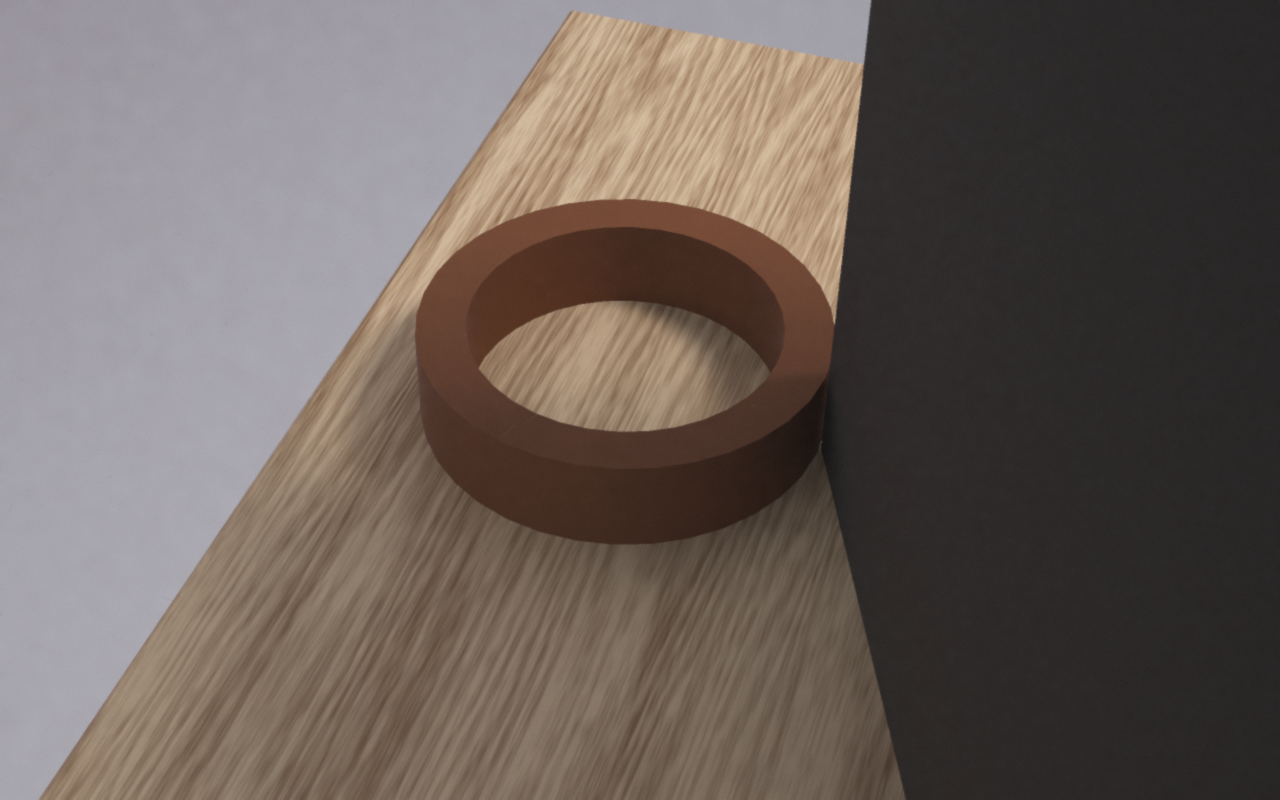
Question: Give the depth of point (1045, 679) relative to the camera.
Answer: approximately 28.7 cm

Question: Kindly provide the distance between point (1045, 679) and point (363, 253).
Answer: approximately 159.5 cm

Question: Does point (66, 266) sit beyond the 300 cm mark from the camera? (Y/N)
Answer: N

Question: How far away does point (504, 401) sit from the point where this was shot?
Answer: approximately 43.9 cm

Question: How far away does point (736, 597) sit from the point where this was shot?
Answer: approximately 42.8 cm

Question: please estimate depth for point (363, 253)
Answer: approximately 183.8 cm

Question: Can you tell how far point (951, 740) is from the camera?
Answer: approximately 34.8 cm

